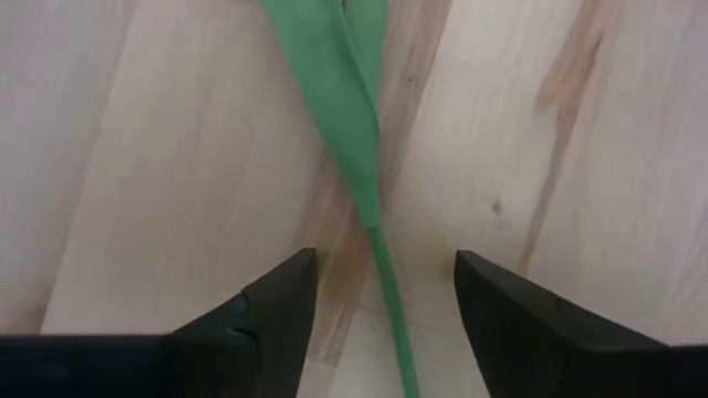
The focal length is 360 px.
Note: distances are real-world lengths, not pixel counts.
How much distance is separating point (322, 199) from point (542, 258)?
72mm

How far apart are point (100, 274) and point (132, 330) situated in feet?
0.067

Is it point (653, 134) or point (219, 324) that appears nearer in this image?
point (219, 324)

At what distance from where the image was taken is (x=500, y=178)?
4.39 inches

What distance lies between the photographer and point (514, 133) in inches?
4.38

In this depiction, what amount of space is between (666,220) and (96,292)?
182mm

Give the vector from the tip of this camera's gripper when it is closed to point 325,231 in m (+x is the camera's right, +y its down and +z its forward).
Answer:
(-0.020, -0.009, 0.003)

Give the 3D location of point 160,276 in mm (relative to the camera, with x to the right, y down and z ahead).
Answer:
(-62, 24, 113)

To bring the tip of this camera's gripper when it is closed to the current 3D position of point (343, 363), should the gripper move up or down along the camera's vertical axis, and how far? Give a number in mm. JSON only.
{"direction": "down", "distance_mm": 33}

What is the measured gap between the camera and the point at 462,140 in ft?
0.366

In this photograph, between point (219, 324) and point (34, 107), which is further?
point (34, 107)

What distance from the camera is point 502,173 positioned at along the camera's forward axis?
0.366ft

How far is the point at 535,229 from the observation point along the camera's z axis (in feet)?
0.366

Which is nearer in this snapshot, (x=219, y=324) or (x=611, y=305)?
(x=219, y=324)

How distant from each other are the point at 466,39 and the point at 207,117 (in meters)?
0.085

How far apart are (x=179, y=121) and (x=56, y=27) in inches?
1.94

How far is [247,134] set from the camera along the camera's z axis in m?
0.112

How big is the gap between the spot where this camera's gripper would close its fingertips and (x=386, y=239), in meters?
0.007

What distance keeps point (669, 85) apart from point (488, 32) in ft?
0.193

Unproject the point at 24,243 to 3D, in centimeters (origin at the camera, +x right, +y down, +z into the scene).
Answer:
(-10.6, 1.4, 11.4)

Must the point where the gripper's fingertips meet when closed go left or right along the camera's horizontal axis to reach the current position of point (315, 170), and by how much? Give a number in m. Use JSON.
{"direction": "left", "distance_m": 0.023}

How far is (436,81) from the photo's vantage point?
11.1 cm

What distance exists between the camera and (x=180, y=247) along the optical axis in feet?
0.371

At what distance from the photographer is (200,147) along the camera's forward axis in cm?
11.3

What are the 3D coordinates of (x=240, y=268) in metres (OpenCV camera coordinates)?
(-0.037, 0.021, 0.113)
